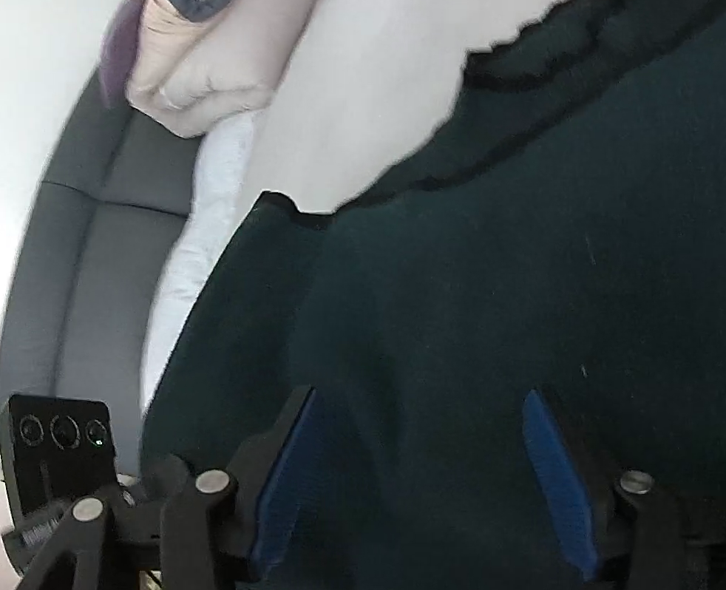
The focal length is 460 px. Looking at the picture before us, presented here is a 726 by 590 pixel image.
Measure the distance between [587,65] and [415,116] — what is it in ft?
0.571

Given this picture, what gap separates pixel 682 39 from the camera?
4.37 inches

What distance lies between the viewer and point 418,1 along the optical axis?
0.374 meters

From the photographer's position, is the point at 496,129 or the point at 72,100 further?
the point at 72,100

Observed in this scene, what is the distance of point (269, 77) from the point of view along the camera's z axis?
39.78 inches

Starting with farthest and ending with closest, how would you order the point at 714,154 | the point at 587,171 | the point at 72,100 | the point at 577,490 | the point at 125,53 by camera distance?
the point at 72,100
the point at 125,53
the point at 587,171
the point at 714,154
the point at 577,490

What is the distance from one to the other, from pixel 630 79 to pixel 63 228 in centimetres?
159.8

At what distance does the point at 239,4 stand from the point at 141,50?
1.017 feet

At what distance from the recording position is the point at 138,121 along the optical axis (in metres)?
1.403

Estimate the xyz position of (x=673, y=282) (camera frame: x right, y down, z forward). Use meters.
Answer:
(0.088, -0.003, 0.107)

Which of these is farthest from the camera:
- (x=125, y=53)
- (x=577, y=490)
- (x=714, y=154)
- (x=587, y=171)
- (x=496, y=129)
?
(x=125, y=53)

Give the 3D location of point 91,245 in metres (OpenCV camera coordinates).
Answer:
(-0.907, -0.149, 1.307)

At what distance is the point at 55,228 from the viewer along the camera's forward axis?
49.66 inches

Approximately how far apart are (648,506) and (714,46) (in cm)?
14.2

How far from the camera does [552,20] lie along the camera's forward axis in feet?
0.586

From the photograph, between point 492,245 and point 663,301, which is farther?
point 492,245

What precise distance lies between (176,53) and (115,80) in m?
0.283

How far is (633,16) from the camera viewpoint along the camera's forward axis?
0.132 meters

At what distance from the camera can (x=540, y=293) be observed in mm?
148

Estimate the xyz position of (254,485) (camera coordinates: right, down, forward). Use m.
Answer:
(-0.021, 0.035, 0.078)

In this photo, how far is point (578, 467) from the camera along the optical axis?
0.243ft

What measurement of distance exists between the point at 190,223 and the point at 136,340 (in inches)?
16.30

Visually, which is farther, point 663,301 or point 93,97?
point 93,97
